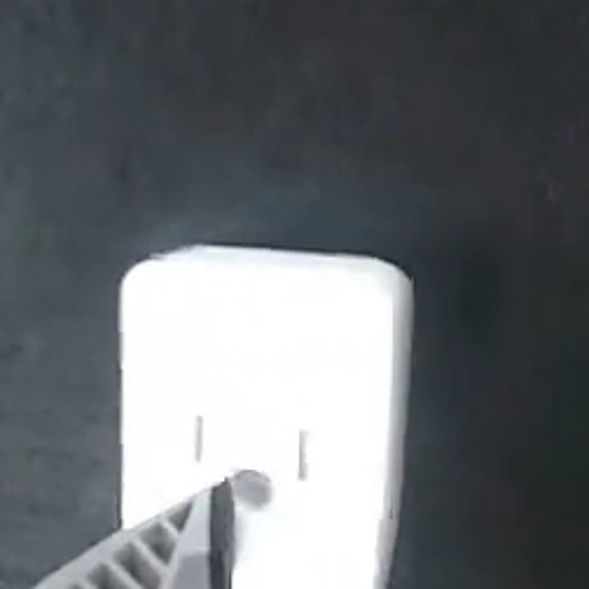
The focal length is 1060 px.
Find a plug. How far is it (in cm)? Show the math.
Position in the image: (265, 358)
Edge pixels: (122, 486), (398, 486)
Size in pixels = 398 - 122 = 276 px
Real size ≈ 3.3 cm
Distance = focal length · real size / size in pixels = 1060 · 3.3 / 276 = 12.7 cm
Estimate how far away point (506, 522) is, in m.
0.13
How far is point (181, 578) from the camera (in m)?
0.11
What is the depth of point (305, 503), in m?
0.12
